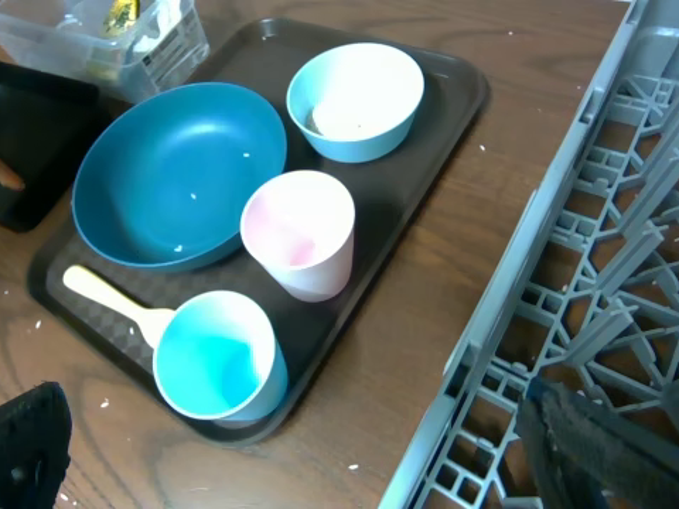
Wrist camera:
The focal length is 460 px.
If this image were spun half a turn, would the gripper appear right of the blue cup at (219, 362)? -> No.
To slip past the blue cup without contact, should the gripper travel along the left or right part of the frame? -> Right.
